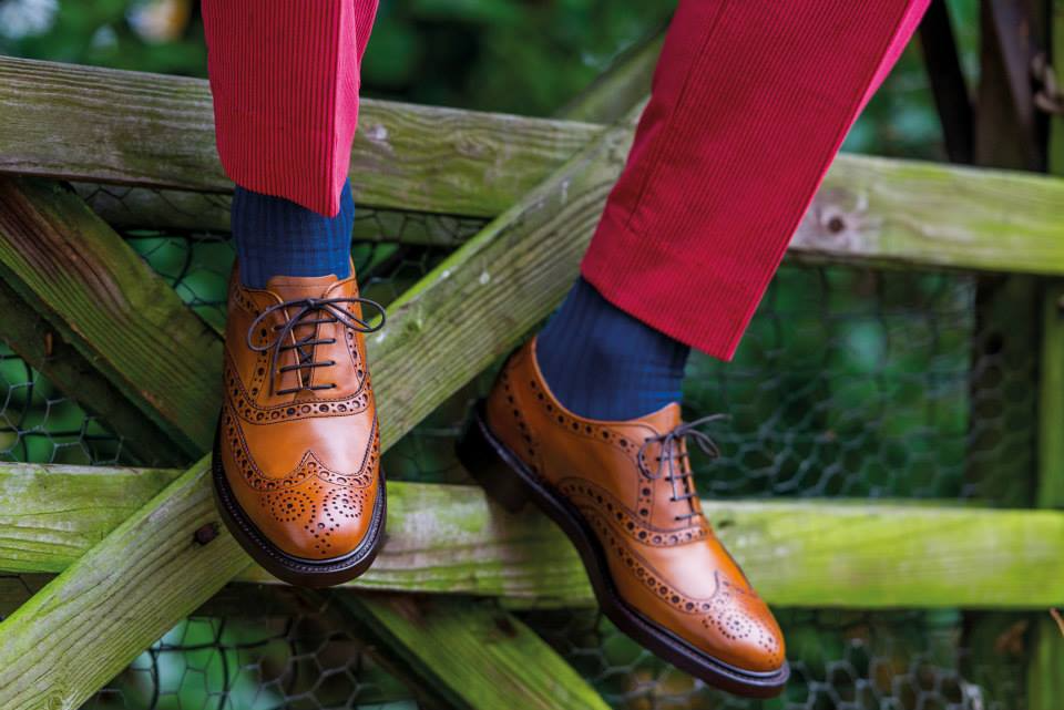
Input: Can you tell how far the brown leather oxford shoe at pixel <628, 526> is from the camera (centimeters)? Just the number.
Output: 103.6
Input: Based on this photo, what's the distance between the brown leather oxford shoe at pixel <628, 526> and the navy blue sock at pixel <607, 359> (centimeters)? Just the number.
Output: 11.2
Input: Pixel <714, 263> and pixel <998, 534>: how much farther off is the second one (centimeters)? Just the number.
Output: 26.7
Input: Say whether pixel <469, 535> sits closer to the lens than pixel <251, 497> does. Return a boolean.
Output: False
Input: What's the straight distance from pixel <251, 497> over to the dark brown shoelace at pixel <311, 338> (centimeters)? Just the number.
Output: 10.4
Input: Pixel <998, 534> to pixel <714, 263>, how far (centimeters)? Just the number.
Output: 42.6
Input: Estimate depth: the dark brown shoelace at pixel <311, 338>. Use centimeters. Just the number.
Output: 95.5
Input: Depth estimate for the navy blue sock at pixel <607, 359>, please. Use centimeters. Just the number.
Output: 102.8
